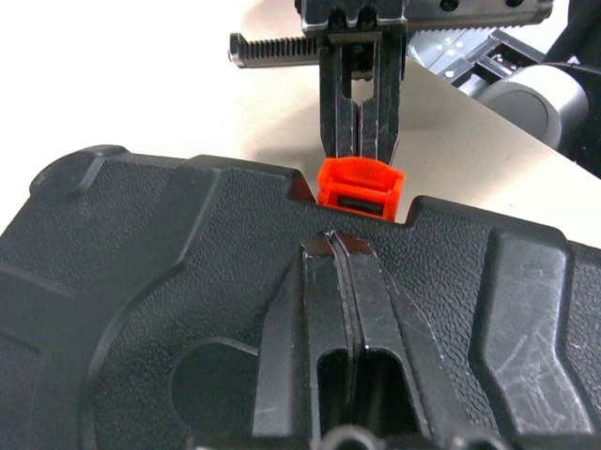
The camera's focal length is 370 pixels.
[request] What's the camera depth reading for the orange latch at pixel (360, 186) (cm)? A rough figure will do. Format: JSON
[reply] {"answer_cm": 12}
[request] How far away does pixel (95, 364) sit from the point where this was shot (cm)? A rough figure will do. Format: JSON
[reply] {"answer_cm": 10}
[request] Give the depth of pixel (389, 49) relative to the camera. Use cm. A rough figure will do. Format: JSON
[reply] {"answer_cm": 13}
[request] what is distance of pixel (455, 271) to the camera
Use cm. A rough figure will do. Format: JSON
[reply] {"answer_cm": 9}
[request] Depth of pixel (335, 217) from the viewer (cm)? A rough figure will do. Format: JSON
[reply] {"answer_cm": 11}
